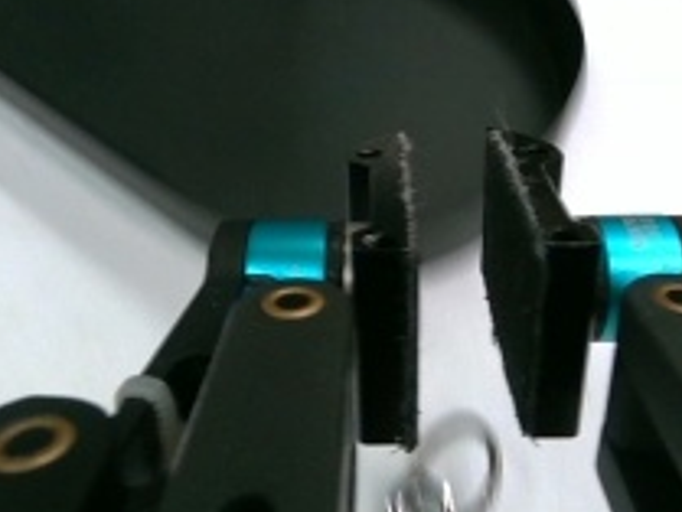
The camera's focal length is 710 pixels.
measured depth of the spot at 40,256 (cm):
23
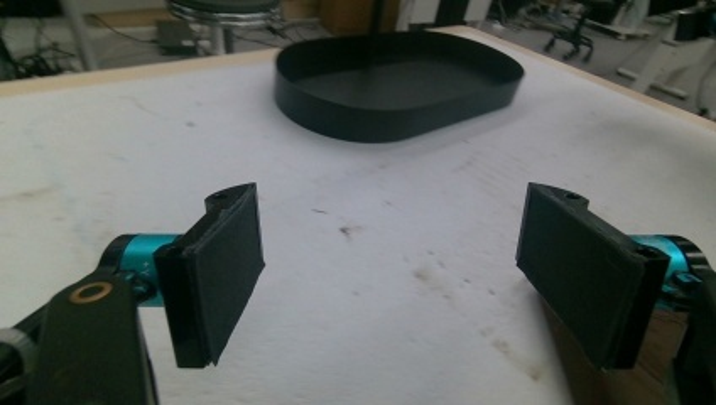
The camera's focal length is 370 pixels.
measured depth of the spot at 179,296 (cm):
7
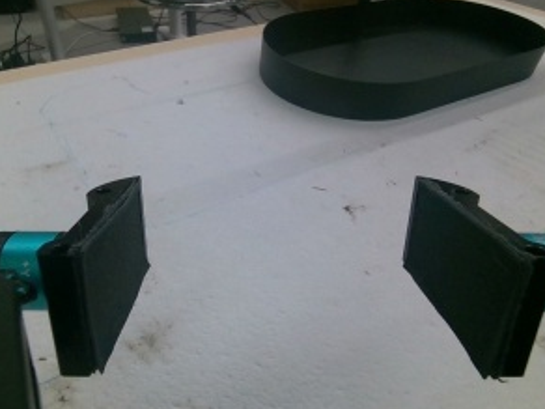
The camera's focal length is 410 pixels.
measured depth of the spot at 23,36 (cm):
179
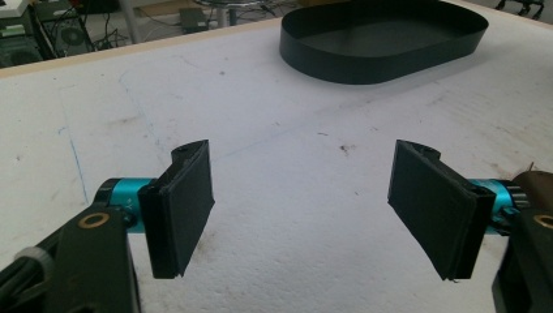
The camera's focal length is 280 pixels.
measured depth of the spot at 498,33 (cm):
43
